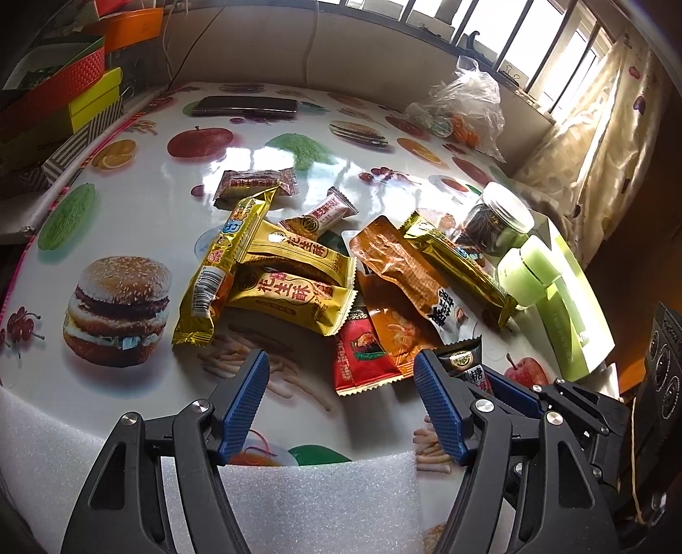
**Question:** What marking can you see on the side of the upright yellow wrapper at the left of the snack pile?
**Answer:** It has a barcode printed on it.

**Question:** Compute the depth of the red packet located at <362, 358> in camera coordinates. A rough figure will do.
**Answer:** 14 cm

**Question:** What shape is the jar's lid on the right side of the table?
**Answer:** The jar's lid is round.

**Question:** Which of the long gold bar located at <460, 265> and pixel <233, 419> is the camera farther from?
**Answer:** The long gold bar located at <460, 265>

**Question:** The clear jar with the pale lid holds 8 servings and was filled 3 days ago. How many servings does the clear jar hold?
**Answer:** 8 servings

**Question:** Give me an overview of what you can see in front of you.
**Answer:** A pile of wrapped snacks in gold, red, orange and dark packaging lies on a table covered with a food-printed cloth, with my two gripper fingers in the foreground. Behind the snacks are a flat dark device, a clear plastic bag and a clear jar with a pale lid. A barred window and a curtain are at the upper right, and colourful containers are stacked at the upper left.

